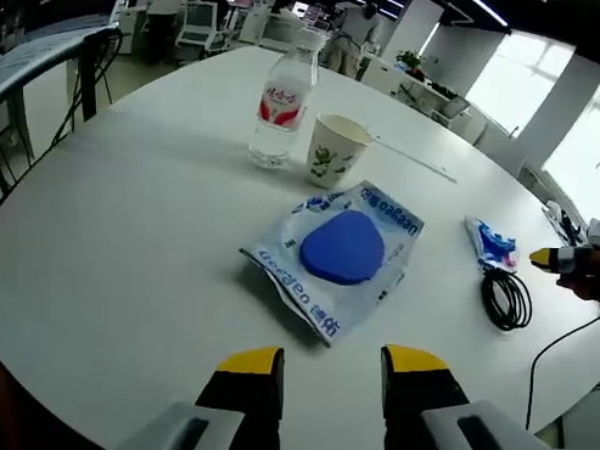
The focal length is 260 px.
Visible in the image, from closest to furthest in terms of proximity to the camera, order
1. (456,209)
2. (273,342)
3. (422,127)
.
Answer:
1. (273,342)
2. (456,209)
3. (422,127)

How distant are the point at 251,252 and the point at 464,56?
5900 millimetres

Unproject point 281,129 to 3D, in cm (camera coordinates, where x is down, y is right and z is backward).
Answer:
(-10.7, -2.2, -27.6)

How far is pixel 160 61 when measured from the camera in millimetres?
2285

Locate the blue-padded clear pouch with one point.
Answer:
(336, 254)

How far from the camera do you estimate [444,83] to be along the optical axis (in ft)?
13.527

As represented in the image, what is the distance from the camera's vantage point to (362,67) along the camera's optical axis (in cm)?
262.4

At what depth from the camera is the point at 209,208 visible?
249 millimetres

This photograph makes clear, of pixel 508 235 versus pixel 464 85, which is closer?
pixel 508 235

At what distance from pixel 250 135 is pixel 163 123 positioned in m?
0.139

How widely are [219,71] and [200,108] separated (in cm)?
25.4

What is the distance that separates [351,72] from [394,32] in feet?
11.097

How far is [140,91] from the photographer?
0.379 meters

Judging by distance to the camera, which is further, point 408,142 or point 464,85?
point 464,85

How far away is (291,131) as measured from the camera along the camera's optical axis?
283 millimetres

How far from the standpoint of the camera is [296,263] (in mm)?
229

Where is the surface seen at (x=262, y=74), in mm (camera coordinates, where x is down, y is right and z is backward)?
(-402, -112, -602)

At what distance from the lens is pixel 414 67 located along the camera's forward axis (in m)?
2.842
